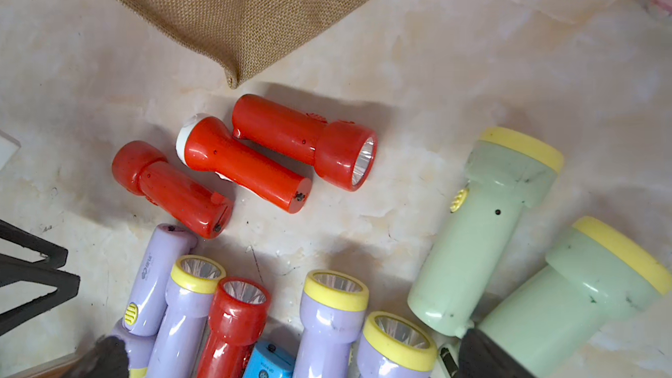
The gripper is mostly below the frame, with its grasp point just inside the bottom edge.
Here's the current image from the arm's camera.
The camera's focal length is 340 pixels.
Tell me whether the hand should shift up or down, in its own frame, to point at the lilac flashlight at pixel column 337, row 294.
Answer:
You'd move down.
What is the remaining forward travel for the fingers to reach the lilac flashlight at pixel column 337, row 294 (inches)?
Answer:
That'd be 4 inches.
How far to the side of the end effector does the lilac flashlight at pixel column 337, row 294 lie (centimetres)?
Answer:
About 3 centimetres to the right, I think.
